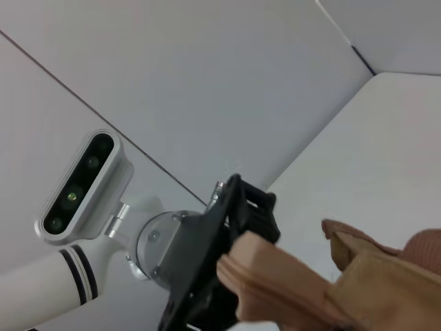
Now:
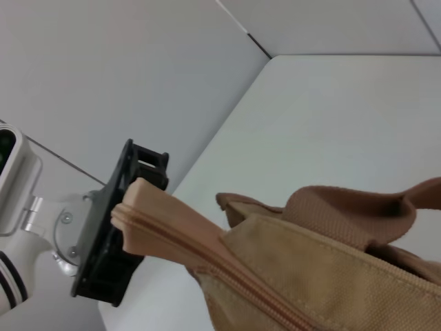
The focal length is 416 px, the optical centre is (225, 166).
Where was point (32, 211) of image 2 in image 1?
[117, 218]
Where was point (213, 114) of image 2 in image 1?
[305, 129]
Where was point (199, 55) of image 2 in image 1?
[297, 67]
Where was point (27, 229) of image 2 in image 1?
[110, 235]
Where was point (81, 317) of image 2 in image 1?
[151, 320]
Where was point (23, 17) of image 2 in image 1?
[129, 20]
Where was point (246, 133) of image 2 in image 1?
[340, 153]
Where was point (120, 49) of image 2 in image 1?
[217, 57]
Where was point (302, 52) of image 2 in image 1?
[414, 69]
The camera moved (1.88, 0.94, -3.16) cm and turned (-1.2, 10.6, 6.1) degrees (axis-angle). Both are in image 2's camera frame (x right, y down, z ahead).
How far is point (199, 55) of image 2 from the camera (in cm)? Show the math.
Same point in image 1: (297, 67)
Lens distortion: small
Without the rotation = (297, 67) rotated by (1.2, -10.6, -6.1) degrees = (208, 56)
Shift in x = 208 - 199 = 9 px, too small to triangulate
Estimated depth ≈ 82.0 cm
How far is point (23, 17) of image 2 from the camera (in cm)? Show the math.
Same point in image 1: (129, 20)
Lens distortion: small
Without the rotation = (129, 20) rotated by (1.2, -10.6, -6.1) degrees = (25, 16)
Shift in x = 25 - 23 = 2 px, too small to triangulate
Estimated depth ≈ 66.9 cm
